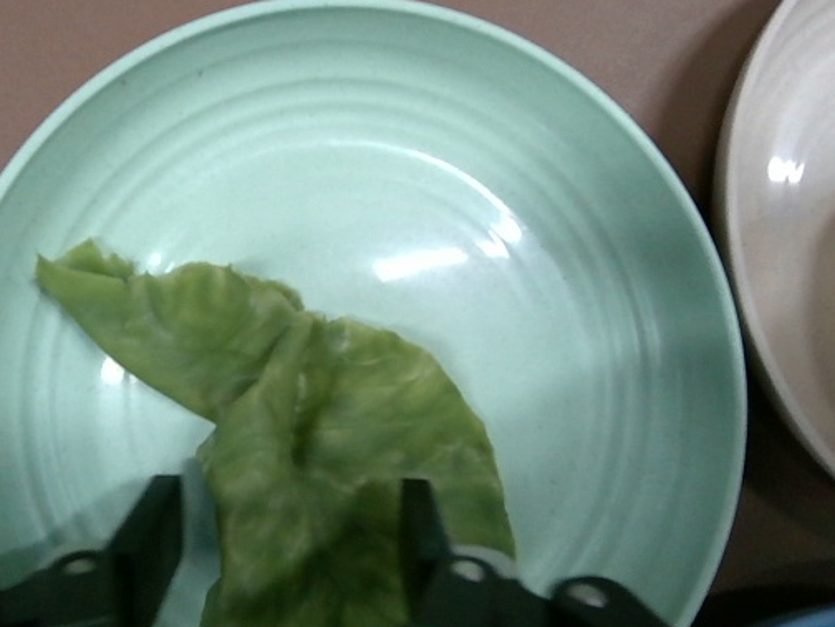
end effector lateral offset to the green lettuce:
right: 10 millimeters
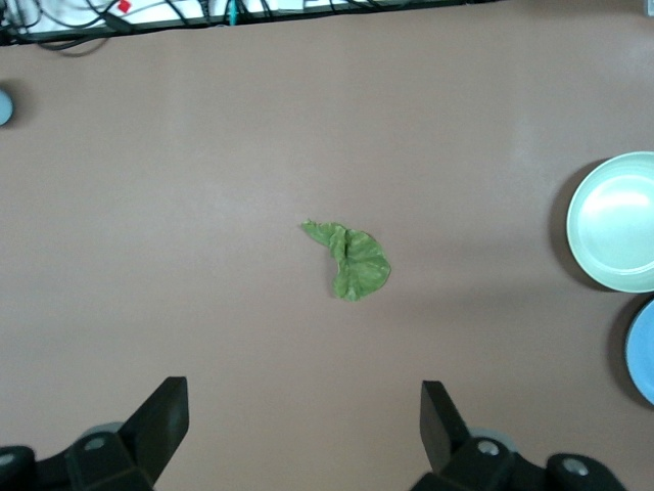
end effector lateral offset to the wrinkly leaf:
right: 60 millimeters
